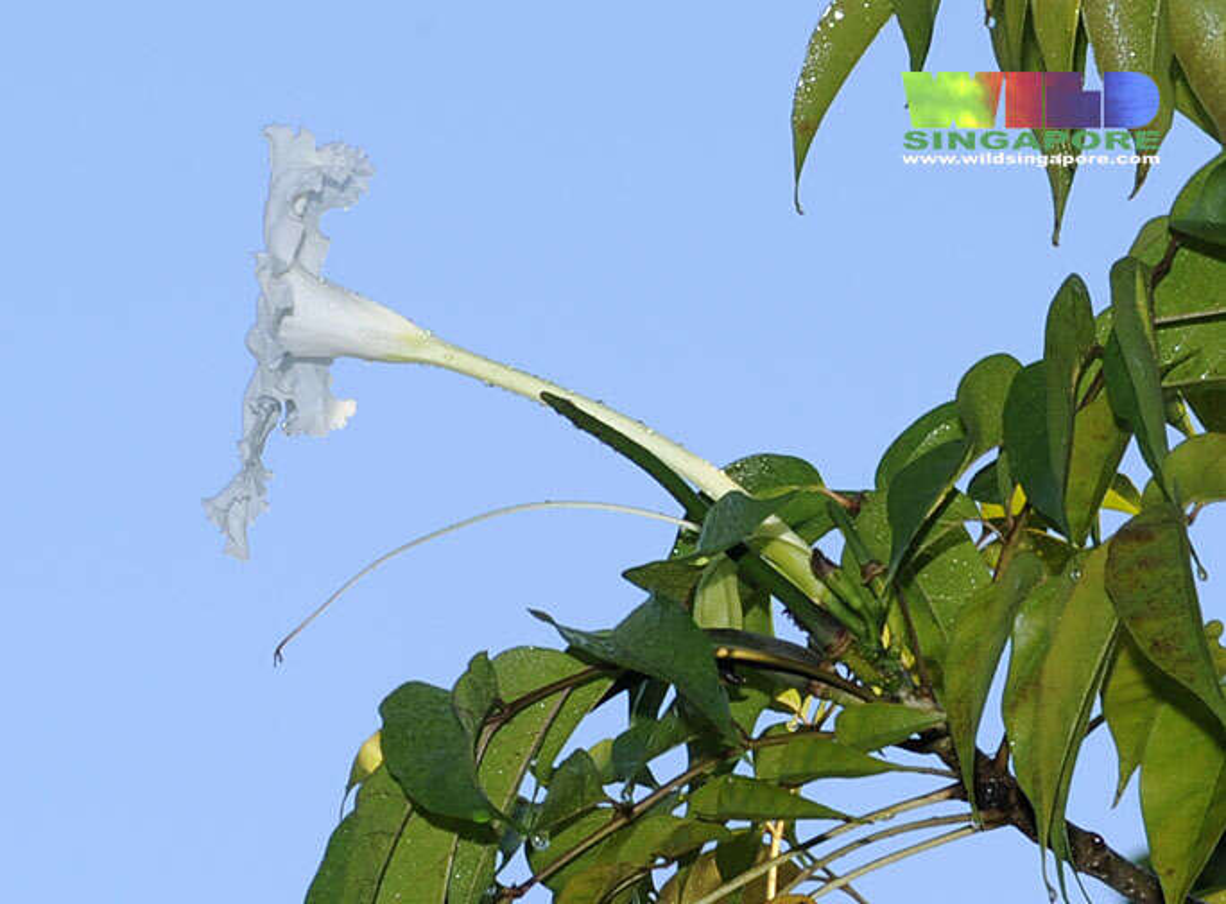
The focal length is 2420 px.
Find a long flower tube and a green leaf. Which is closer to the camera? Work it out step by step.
Long flower tube: at (382, 336), depth ≈ 62.9 cm
Green leaf: at (1058, 684), depth ≈ 48.7 cm
Compare the depths: 48.7 < 62.9
Closer to the camera: green leaf
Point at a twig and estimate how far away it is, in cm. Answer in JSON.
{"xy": [610, 829], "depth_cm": 57.2}
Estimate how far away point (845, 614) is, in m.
0.57
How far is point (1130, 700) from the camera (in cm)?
52.2
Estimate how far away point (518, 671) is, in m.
0.58
